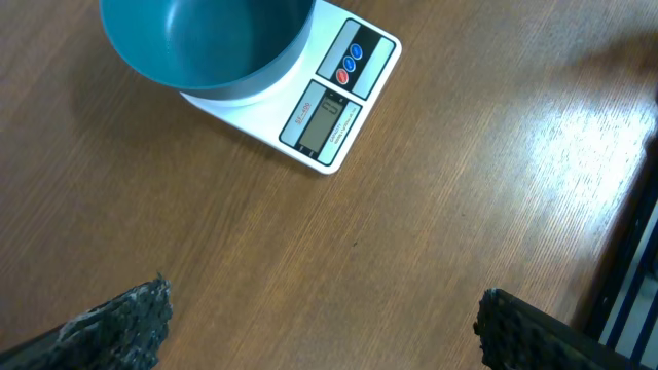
Compute the depth of the surface at <581, 31> in camera coordinates.
=> About 33.8 cm.
how far is it the surface at <483, 82> to the surface at <544, 70>
=> Somewhere around 6.3 cm.
Work out how far the surface at <544, 70> is from the camera's viewpoint.
=> 33.3 cm, roughly.
How far are the surface at <624, 229> and the surface at <459, 146> from each other?
=> Somewhere around 16.8 cm.
If I'm looking through this camera, how far away is the surface at <624, 229>?
=> The surface at <624, 229> sits about 30.5 cm away.
Compute the depth of the surface at <459, 146> in camera coordinates.
=> Close to 32.5 cm.
